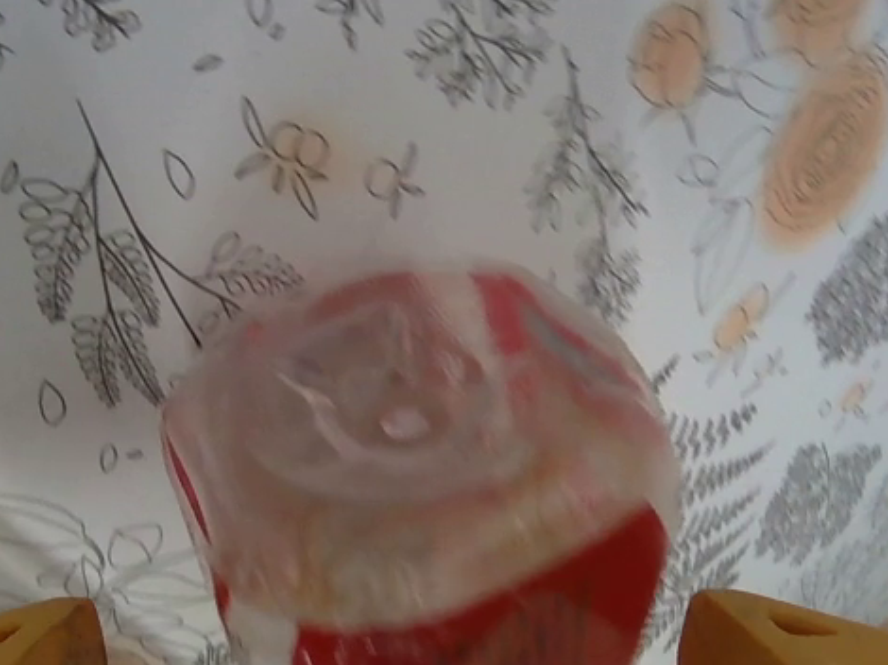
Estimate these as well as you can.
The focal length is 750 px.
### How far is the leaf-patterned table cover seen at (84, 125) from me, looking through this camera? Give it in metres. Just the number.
0.089

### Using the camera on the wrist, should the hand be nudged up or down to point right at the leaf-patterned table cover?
up

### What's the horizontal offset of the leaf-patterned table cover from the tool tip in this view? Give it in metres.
left 0.037

